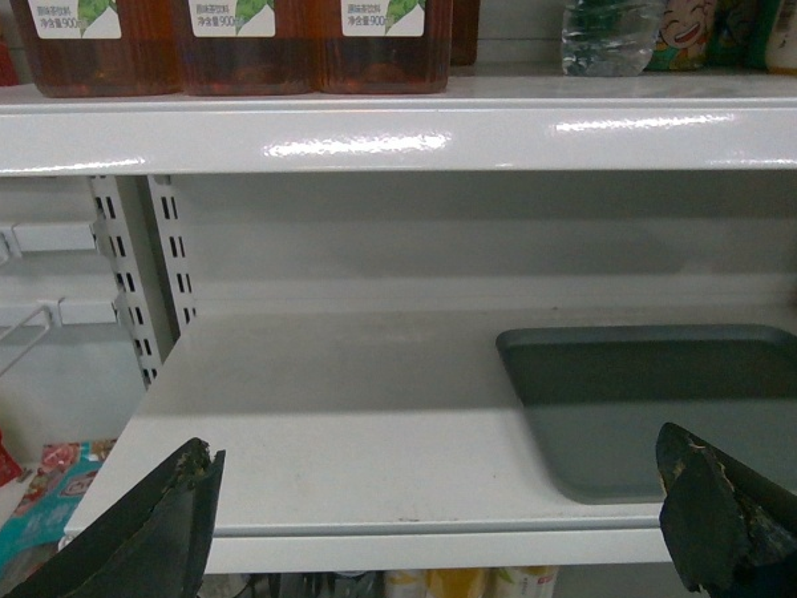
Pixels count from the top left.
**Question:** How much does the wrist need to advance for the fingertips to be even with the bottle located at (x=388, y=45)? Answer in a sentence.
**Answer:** Along the gripper's pointing direction, the bottle located at (x=388, y=45) lies ahead of the fingertips by 22.7 cm.

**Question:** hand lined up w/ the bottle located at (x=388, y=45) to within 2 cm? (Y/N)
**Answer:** N

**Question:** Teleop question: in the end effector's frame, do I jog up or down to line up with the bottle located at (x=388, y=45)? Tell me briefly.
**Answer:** It's up in the gripper's frame.

